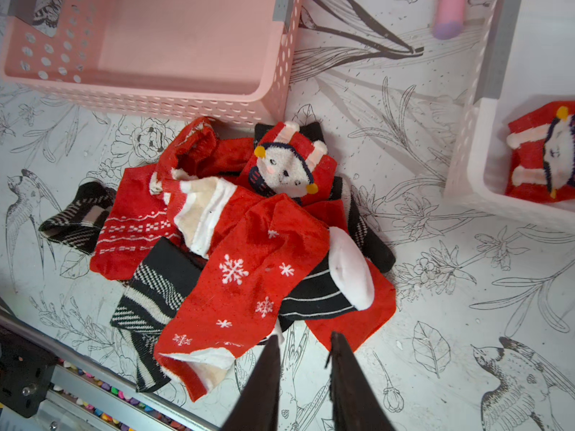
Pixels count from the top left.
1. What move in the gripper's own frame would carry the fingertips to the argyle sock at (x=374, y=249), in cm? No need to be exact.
right 7 cm; down 5 cm; forward 13 cm
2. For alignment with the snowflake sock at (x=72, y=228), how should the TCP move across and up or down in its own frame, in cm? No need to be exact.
left 25 cm; down 4 cm
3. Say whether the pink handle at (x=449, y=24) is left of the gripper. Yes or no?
no
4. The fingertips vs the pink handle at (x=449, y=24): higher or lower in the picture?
lower
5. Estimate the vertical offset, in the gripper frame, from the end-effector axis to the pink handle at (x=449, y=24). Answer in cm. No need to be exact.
up 13 cm
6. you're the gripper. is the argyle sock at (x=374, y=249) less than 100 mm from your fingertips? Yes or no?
no
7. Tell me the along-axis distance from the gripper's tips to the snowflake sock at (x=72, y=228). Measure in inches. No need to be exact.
6 in
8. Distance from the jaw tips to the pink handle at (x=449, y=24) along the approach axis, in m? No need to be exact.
0.23 m
